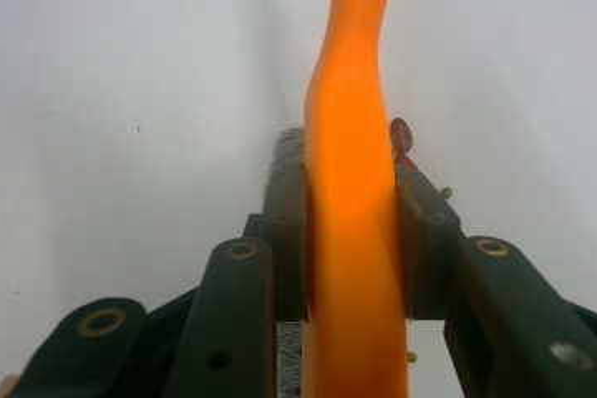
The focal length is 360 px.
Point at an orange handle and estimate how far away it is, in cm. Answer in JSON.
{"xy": [355, 327], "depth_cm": 7.9}
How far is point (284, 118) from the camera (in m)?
0.17
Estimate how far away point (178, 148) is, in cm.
15.9
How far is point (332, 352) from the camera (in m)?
0.08
